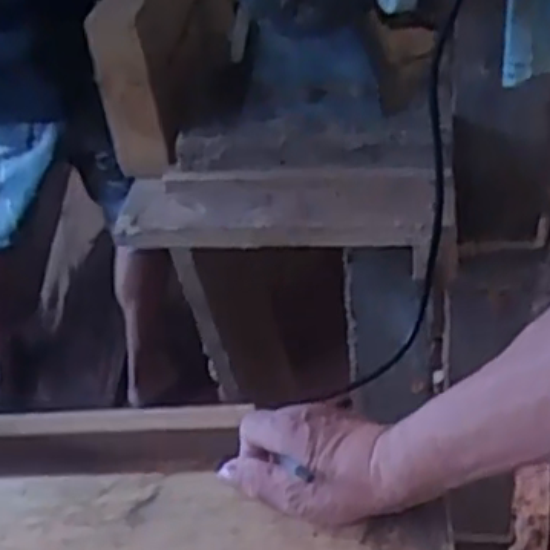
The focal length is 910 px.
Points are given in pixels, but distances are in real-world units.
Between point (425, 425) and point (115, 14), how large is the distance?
471 millimetres

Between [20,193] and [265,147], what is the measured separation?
1.088 metres

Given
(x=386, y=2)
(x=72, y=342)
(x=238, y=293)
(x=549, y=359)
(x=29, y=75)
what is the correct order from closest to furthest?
(x=549, y=359)
(x=386, y=2)
(x=29, y=75)
(x=238, y=293)
(x=72, y=342)

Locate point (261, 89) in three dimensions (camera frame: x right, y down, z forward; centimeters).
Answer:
(-1.3, -17.6, 87.8)

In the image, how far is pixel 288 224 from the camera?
31.30 inches

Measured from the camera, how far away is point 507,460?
0.519m

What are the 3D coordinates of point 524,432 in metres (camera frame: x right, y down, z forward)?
(0.138, 0.087, 0.495)

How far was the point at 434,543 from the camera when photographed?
1.913 ft

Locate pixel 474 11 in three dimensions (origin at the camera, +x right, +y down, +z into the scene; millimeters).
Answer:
(173, -228, 797)

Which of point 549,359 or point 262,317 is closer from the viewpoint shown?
point 549,359

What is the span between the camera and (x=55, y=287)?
1.992 meters

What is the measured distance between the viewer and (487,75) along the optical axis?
0.808 meters

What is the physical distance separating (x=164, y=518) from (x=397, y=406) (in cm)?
53.8

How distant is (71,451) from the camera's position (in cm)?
75.3

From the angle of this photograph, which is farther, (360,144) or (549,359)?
(360,144)

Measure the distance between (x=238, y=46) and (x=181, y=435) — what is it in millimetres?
369

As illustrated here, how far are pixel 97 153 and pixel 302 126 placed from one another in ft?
2.638

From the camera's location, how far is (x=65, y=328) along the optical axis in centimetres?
202.4

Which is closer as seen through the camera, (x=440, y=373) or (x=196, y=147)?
(x=196, y=147)

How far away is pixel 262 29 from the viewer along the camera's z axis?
83.3 centimetres

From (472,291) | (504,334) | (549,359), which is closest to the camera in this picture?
(549,359)

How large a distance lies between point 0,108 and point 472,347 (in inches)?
35.84

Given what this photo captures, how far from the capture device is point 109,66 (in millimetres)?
849
